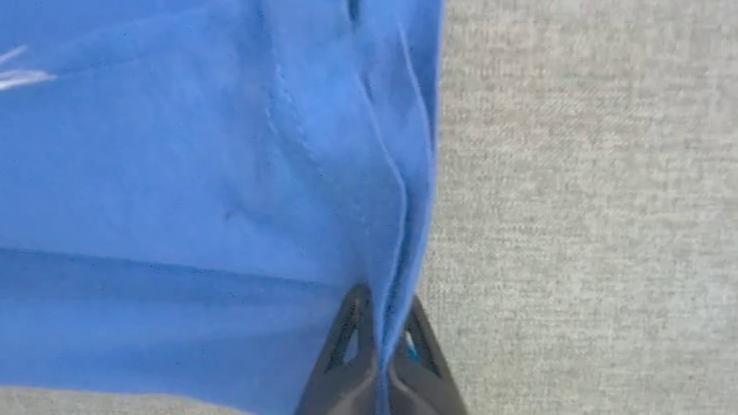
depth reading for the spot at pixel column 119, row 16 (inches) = 4.4
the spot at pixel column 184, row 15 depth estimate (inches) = 4.3
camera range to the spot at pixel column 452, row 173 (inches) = 4.4
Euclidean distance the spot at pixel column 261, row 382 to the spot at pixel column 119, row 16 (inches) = 3.6
